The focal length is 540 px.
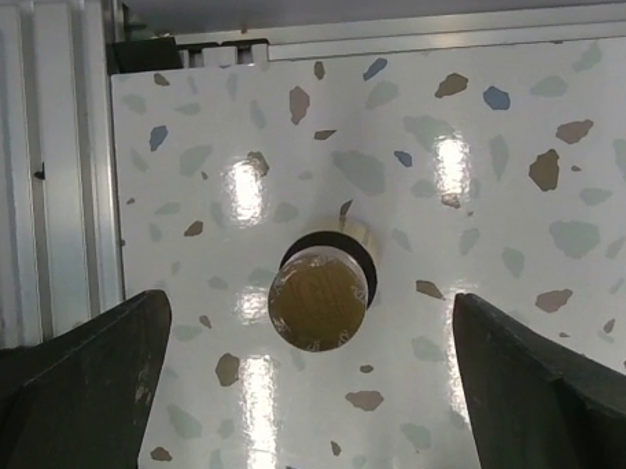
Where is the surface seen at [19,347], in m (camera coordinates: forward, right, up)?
(0.317, -0.169, -0.065)

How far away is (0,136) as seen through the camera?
314mm

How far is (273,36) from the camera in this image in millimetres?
315

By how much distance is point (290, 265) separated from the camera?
152 mm

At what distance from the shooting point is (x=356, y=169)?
0.979ft

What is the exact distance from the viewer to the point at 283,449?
12.16 inches

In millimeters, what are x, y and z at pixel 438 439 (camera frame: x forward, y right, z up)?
(300, 71, -116)

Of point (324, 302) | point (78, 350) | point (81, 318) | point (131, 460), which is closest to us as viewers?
point (78, 350)

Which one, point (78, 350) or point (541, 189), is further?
point (541, 189)

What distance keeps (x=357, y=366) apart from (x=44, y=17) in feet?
0.88

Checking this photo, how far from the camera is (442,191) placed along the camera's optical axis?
0.966 ft

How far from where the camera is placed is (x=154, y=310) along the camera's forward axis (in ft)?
0.46

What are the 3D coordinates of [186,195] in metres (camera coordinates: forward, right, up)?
(0.308, -0.072, 0.022)

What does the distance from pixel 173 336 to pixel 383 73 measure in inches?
7.53

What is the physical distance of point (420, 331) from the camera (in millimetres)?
299

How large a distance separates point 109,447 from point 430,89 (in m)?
0.24

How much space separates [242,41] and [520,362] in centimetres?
27.3

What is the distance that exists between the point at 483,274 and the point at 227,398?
16.2 centimetres

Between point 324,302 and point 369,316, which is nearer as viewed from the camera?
point 324,302

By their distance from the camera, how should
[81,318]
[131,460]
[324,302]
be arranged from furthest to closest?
[81,318], [324,302], [131,460]

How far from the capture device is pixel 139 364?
0.424ft

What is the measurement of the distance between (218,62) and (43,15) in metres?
0.10

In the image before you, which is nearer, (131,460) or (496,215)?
(131,460)
